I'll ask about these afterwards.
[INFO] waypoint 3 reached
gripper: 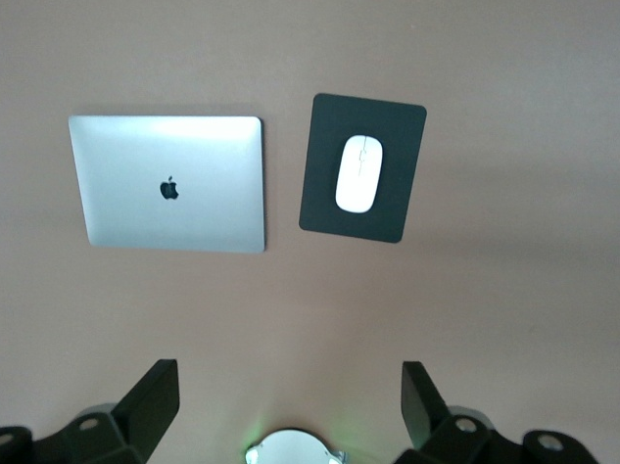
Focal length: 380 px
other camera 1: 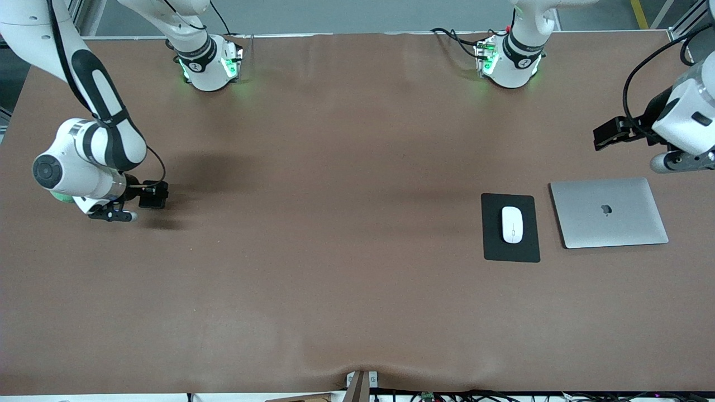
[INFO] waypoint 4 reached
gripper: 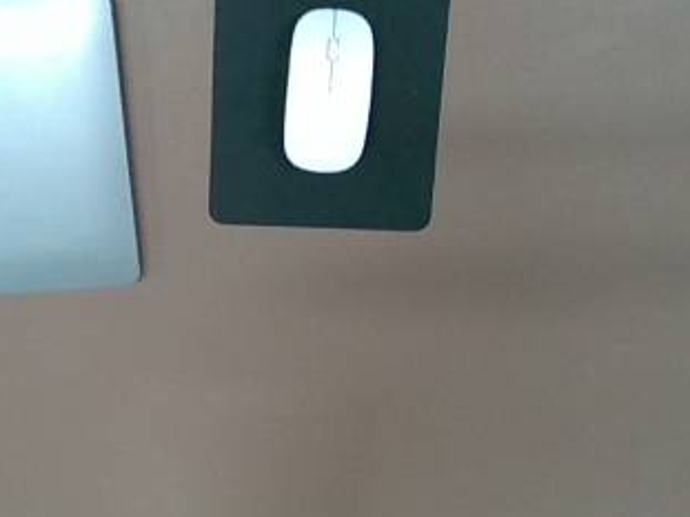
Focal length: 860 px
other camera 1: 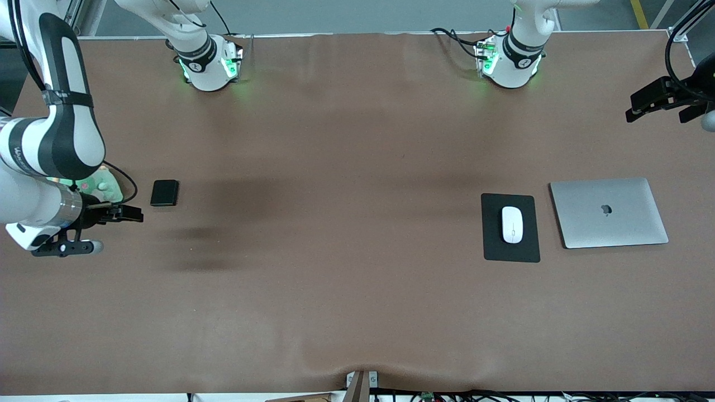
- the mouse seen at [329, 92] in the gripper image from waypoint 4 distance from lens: 598 mm
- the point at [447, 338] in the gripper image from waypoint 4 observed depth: 680 mm
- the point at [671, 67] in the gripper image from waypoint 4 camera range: 647 mm
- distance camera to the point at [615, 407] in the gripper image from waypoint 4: 711 mm
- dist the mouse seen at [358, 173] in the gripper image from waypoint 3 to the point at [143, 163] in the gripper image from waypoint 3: 337 mm
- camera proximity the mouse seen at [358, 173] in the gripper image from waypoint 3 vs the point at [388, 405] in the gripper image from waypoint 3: The mouse seen at [358, 173] in the gripper image from waypoint 3
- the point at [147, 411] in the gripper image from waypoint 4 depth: 667 mm
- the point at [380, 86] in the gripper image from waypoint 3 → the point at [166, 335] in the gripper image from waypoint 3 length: 559 mm
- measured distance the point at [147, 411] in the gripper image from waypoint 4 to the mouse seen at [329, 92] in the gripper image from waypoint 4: 285 mm
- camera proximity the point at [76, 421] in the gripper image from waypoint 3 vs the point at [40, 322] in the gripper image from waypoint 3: The point at [76, 421] in the gripper image from waypoint 3
